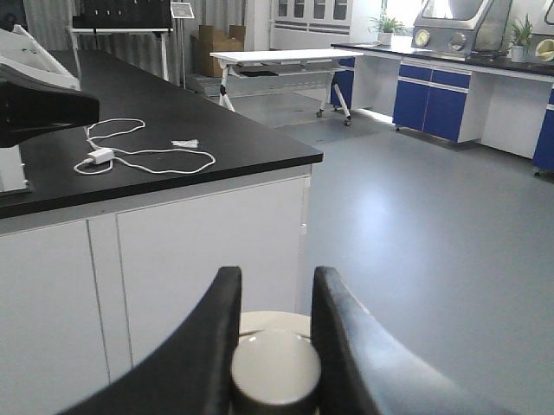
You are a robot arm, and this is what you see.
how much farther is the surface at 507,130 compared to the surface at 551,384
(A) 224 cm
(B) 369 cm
(A)
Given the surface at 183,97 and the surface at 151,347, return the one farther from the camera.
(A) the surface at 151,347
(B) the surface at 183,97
(B)
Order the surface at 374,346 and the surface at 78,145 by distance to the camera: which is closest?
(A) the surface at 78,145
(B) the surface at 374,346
(B)
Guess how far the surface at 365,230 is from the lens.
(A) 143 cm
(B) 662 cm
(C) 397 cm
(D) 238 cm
(D)
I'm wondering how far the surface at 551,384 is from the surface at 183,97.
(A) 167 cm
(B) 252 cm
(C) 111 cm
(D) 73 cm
(A)
